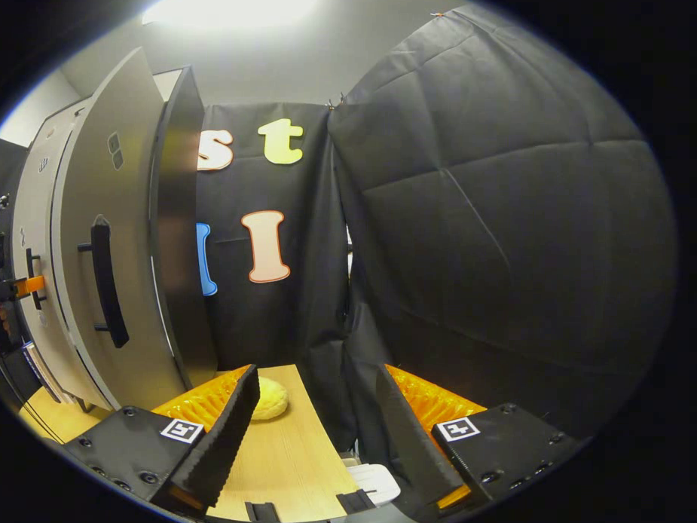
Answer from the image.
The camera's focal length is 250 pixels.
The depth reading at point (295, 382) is 76.1 centimeters.
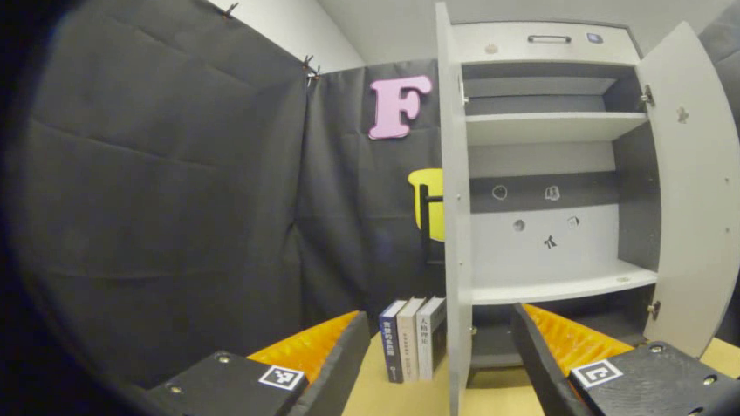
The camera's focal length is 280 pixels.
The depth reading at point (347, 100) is 89.6 centimeters.
